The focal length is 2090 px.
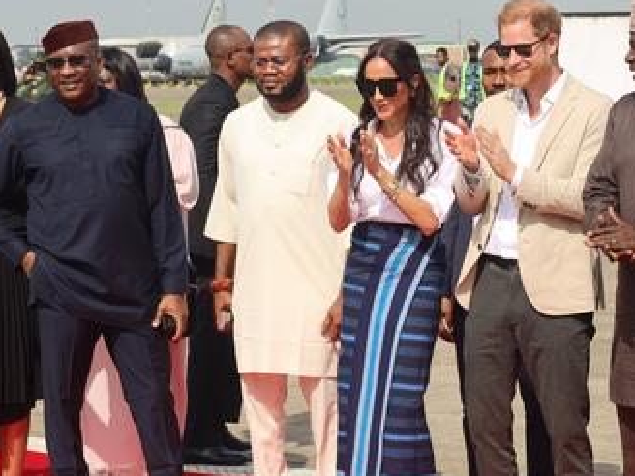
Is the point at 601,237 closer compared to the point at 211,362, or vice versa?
the point at 601,237

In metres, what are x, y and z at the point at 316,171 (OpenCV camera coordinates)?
(0.00, -0.25, 7.81)

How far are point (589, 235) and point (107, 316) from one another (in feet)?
6.79

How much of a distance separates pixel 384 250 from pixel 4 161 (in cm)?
158

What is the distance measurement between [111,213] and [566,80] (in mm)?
1747

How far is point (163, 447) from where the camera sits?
7.79 metres

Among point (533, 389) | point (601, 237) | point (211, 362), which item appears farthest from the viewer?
point (211, 362)

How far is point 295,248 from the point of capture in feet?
25.7

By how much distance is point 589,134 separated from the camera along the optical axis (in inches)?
276

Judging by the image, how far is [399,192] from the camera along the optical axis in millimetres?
6998

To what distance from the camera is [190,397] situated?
32.6ft

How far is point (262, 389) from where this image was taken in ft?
26.3

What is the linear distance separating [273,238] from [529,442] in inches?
49.4

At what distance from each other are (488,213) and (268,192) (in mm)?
1072

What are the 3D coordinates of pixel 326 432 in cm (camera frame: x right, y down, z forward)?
(3, 73, 788)

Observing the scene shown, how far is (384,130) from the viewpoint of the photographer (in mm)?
7280

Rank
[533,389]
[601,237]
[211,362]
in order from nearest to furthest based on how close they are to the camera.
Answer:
[601,237] → [533,389] → [211,362]

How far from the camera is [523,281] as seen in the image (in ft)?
22.7

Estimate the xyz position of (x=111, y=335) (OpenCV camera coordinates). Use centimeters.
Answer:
(-76, 36, 780)

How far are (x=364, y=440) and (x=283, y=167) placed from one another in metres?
1.23

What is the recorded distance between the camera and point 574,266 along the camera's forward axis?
6907 mm

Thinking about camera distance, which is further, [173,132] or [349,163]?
[173,132]
